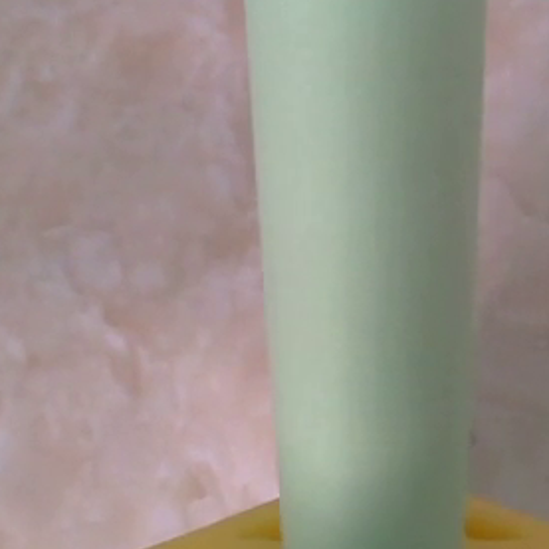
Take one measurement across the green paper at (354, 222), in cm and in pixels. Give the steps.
Actual size ~ 1.5 cm
Endpoints: (262, 228), (476, 215)
Apparent size = sqrt((476 - 262)**2 + (228 - 215)**2) = 214 px
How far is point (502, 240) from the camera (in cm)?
25.7
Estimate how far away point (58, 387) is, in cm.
34.0
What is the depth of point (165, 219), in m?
0.34
